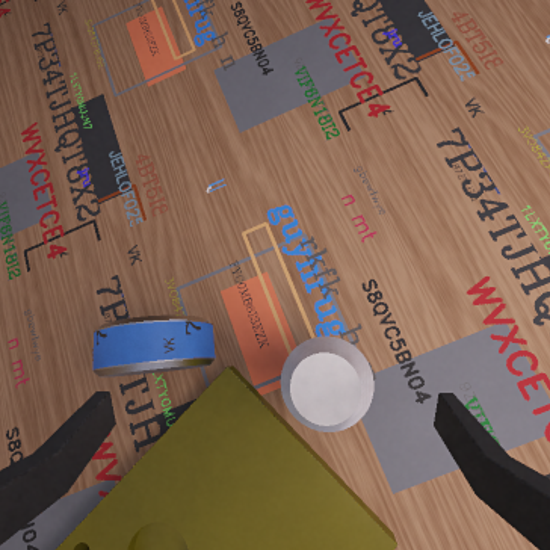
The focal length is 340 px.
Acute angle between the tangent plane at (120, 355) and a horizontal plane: 4 deg
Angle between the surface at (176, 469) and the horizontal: 0 deg
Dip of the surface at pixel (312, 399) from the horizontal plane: 0 deg
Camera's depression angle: 73 deg
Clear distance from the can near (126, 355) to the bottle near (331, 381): 6 cm
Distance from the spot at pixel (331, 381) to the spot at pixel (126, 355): 14 cm
